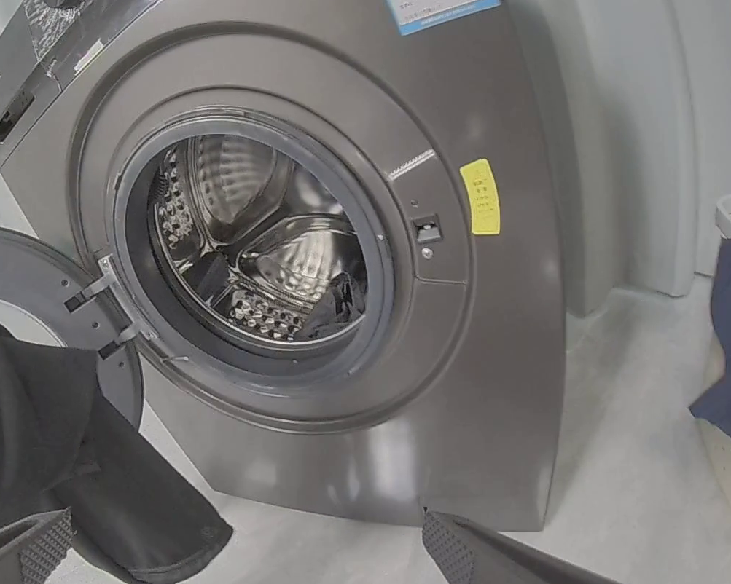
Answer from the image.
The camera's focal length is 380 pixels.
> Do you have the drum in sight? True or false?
true
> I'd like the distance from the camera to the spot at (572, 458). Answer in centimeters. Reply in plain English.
The estimated depth of the spot at (572, 458) from the camera is 58.1 cm.
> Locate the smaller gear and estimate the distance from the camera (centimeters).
I can't answer that: there isn't a smaller gear in the photo.
